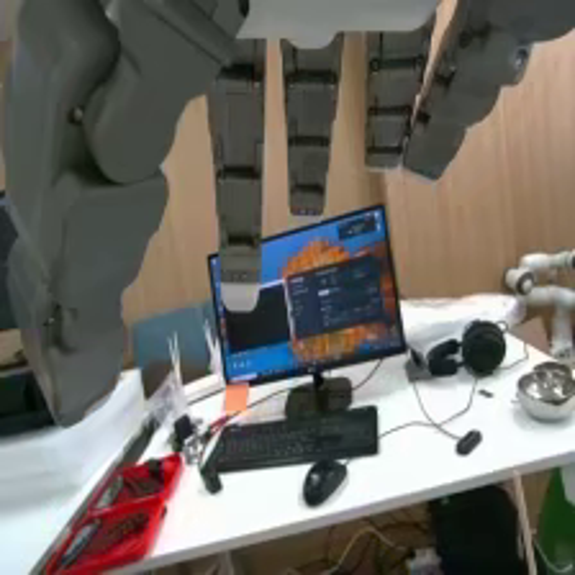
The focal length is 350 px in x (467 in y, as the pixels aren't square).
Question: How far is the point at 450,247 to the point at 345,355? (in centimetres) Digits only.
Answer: 167

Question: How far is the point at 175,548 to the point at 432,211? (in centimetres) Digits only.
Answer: 216

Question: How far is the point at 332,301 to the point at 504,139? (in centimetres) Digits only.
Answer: 201

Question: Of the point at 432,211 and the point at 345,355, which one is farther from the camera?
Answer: point at 432,211

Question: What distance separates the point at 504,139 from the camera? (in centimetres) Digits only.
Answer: 233

